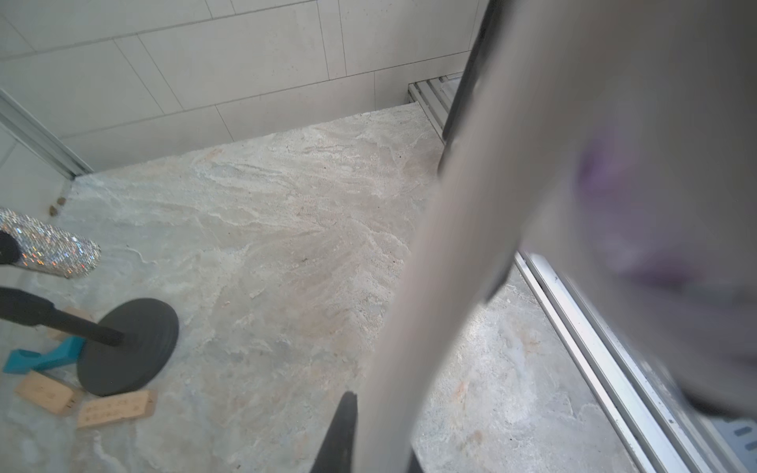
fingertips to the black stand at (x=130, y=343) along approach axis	180 mm
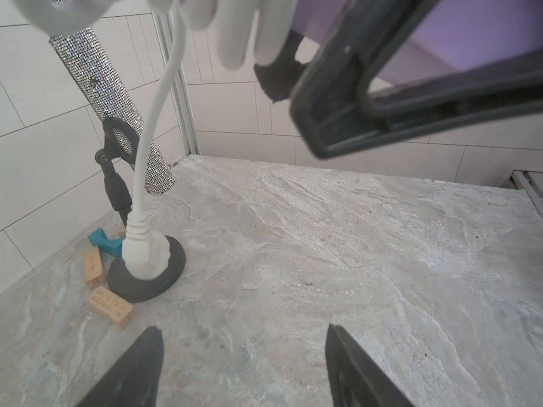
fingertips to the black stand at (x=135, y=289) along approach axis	190 mm
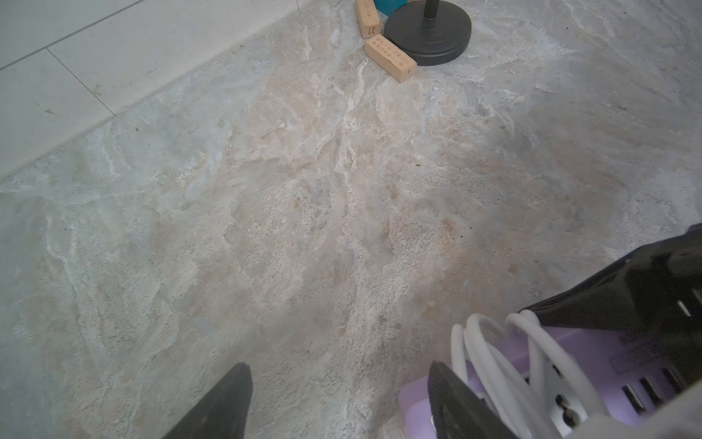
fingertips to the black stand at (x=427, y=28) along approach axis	335 mm
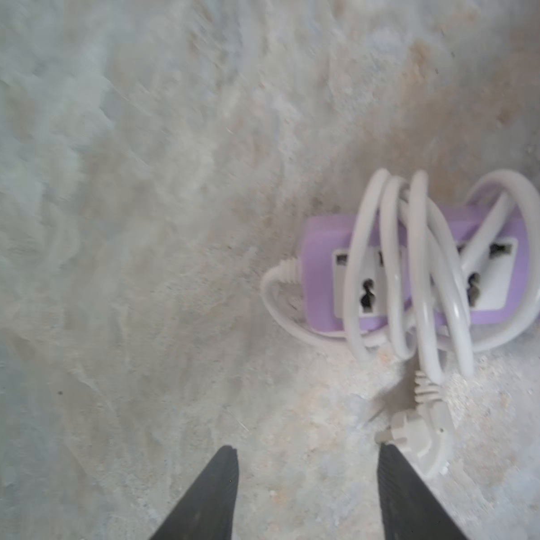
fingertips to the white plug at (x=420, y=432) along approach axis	61 mm
